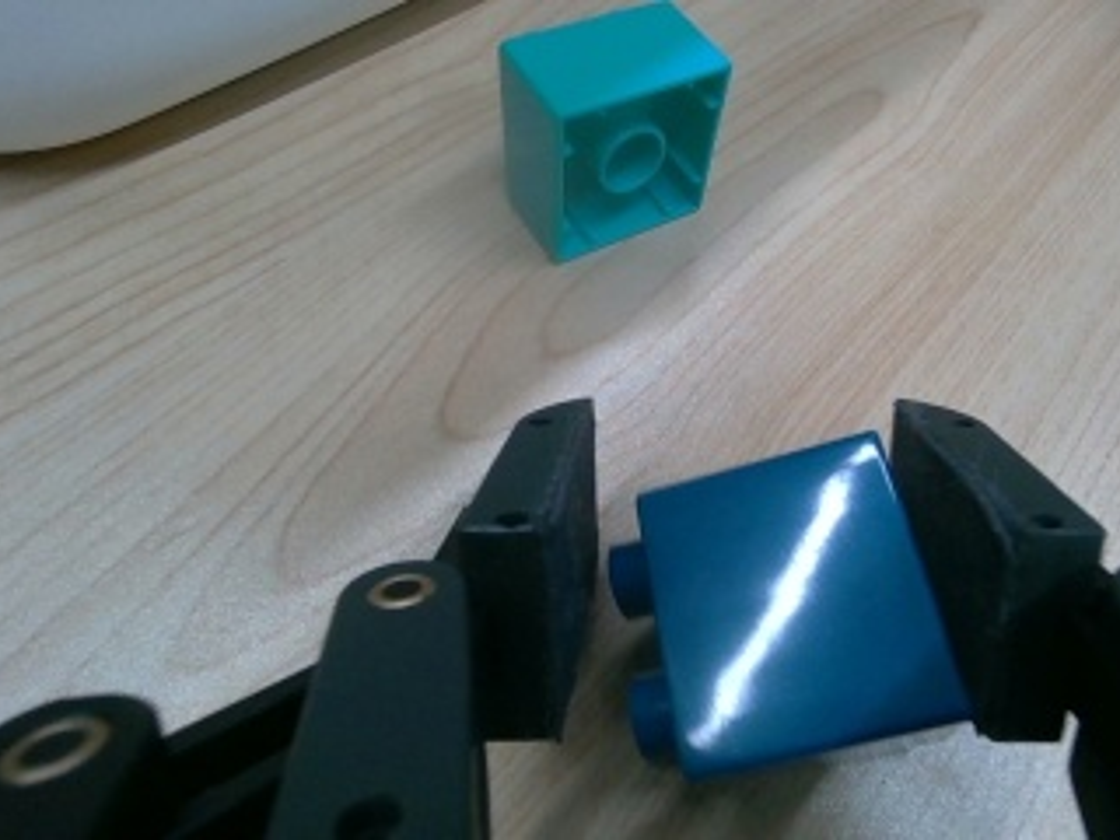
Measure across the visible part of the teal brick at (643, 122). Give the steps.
Actual size ≈ 3.8 cm
Edge pixels: (506, 157), (723, 103)
Size in pixels = √((723 − 506)² + (157 − 103)²) = 224 px
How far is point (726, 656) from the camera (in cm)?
7.2
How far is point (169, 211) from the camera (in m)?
0.13
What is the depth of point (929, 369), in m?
0.14
